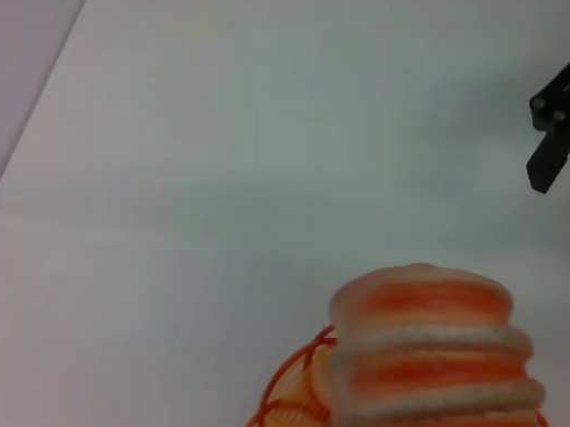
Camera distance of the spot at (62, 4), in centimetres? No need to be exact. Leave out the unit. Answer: 52
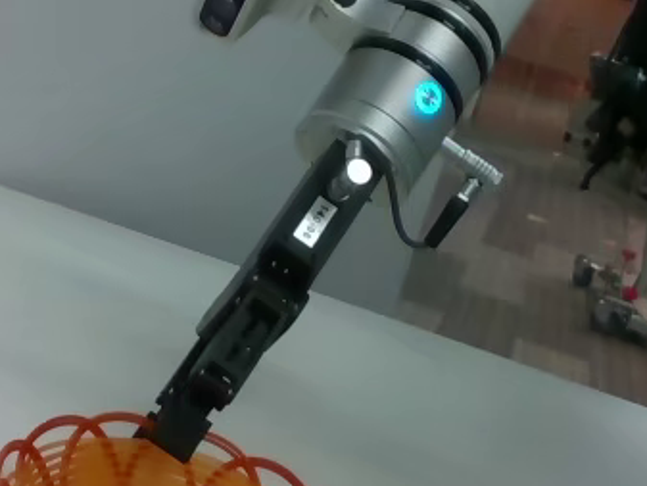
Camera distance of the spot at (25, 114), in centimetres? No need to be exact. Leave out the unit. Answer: 89
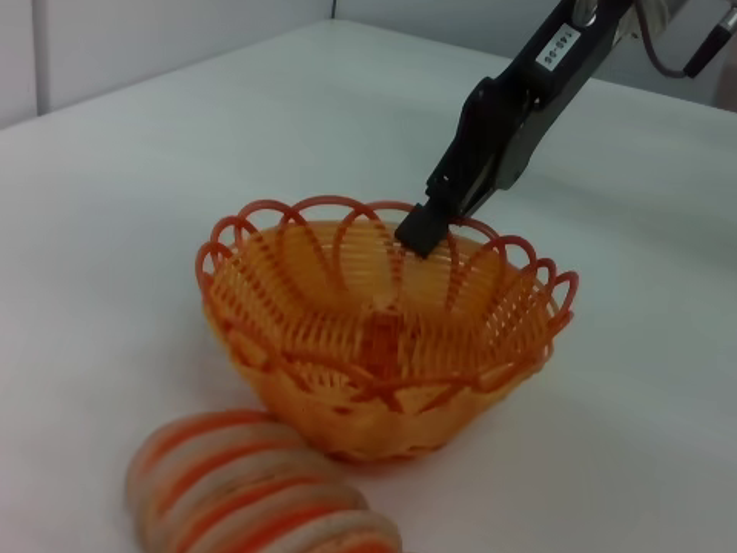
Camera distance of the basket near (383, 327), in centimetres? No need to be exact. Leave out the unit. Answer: 39
